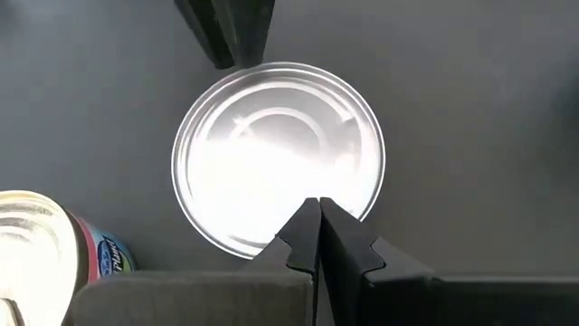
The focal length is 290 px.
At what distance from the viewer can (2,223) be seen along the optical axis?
91 mm

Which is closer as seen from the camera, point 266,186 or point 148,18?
point 266,186

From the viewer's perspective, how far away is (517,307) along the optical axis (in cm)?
3.5

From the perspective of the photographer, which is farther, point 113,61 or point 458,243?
point 113,61

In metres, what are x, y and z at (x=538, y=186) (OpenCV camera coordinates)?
(0.103, 0.009, 0.121)

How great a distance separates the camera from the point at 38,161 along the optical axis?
5.68 inches

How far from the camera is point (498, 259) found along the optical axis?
4.25 inches

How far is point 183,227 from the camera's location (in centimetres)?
12.5

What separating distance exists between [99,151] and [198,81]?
0.06 m

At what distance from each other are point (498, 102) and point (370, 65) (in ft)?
0.21

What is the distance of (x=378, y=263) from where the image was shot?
0.06m

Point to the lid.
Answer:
[278, 158]

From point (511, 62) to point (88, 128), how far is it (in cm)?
22.1

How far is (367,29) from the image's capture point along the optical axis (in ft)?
0.54

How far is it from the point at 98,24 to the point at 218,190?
15.5 cm

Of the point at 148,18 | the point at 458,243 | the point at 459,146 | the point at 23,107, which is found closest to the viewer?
the point at 458,243

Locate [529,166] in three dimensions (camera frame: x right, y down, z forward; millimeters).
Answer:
(102, 0, 125)

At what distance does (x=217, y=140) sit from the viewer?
116 mm
